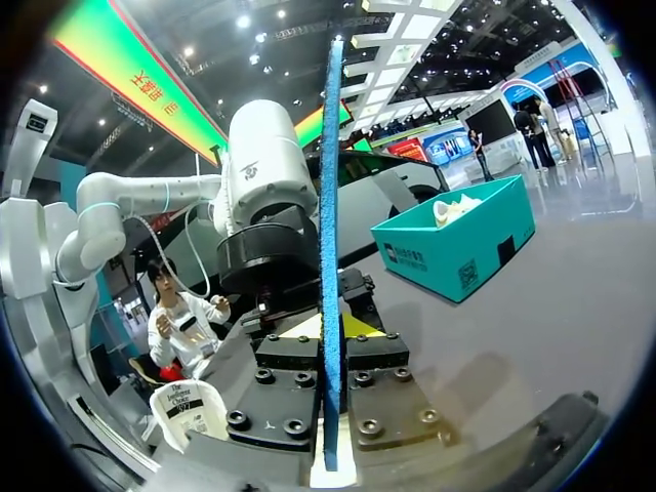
- Figure out whether the surface at x=511, y=231 or the surface at x=441, y=402 is nearer the camera.
- the surface at x=441, y=402
- From where this photo was taken, how far away is the surface at x=227, y=69 (cm)?
- 354.9 cm
- Estimate the camera's range to the surface at x=472, y=352. (in cm)
- 20.5 cm
- What is the distance between the camera and the surface at x=371, y=353 (cm)?
- 7.3 cm
